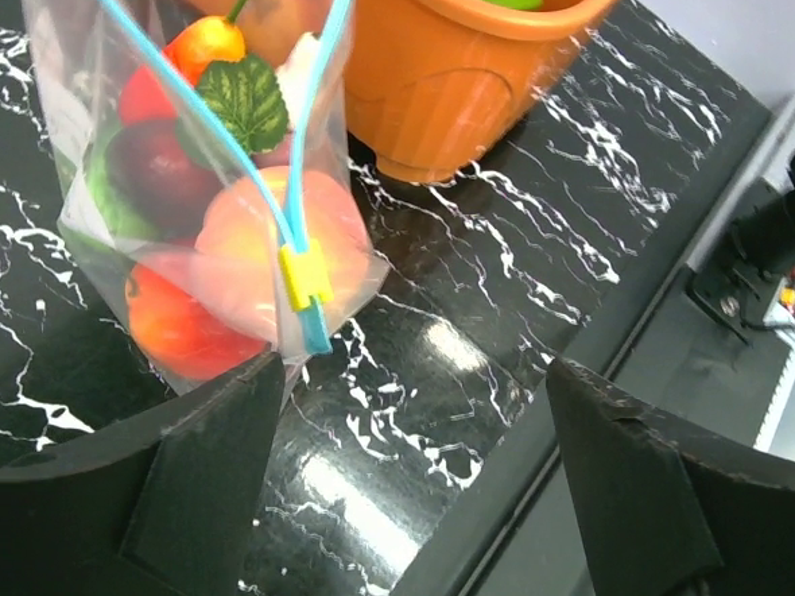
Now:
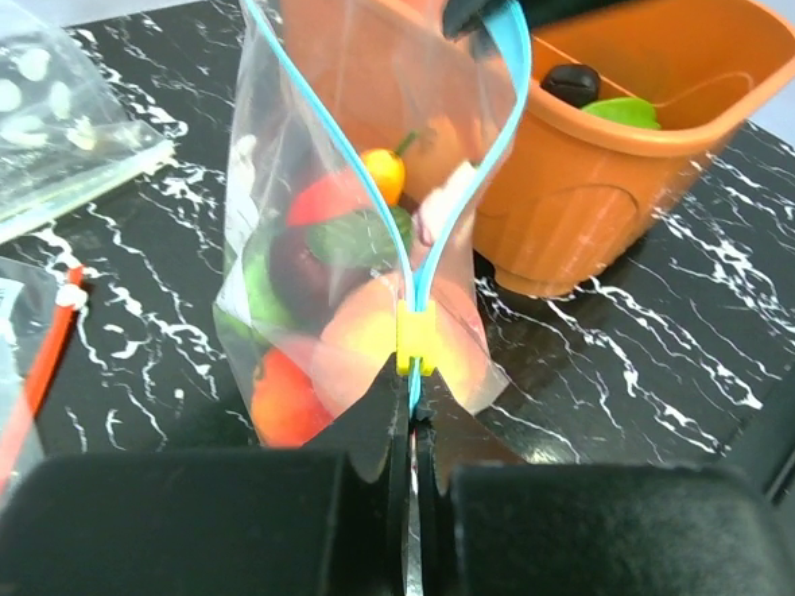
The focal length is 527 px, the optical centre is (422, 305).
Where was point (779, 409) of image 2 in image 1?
[633, 280]
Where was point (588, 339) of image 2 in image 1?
[468, 224]
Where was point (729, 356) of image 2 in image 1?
[595, 235]
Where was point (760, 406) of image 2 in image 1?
[617, 279]
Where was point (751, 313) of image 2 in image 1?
[616, 194]
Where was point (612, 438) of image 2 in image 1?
[488, 317]
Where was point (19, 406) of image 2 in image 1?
out of view
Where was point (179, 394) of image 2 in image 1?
[41, 305]
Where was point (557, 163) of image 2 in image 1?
[429, 45]
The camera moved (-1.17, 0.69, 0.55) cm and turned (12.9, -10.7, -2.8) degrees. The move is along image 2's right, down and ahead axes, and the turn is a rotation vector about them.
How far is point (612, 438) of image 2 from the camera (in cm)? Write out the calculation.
Same point in image 1: (488, 317)
Lens distortion: small
Without the rotation = (488, 317) rotated by (-12.9, 10.7, 2.8) degrees = (592, 448)
Shift in x = 592 - 612 = -20 px
Pixels from centre = 592 - 422 = 170 px
Depth = (focal length * move right - pixels from centre * move ahead) / shift = (527 * (-1.17) - 170 * 0.55) / (-20) = (-616.59 - 93.5) / (-20) = -710.09 / (-20) = 35.5 cm
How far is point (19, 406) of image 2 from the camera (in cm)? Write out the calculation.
Same point in image 1: out of view, so can't triangulate
Estimated depth: about 30.2 cm
